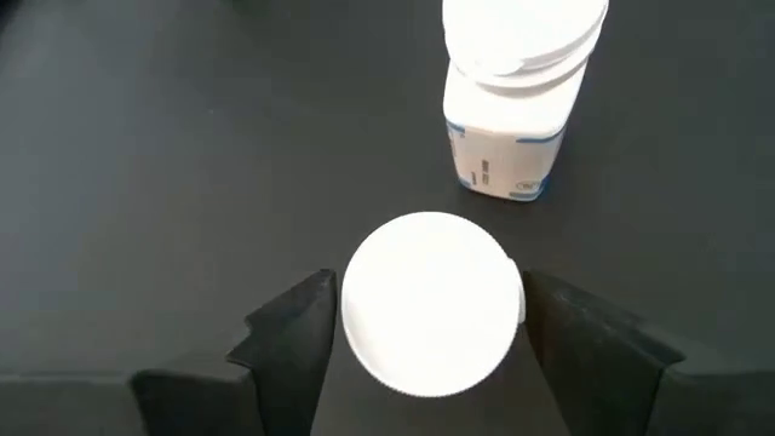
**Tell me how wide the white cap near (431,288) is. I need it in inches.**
1.8 inches.

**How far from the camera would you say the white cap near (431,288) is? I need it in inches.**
3.9 inches.

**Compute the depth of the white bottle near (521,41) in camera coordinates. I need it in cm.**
9.0 centimetres.

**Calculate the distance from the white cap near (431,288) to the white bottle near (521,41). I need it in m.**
0.062 metres.

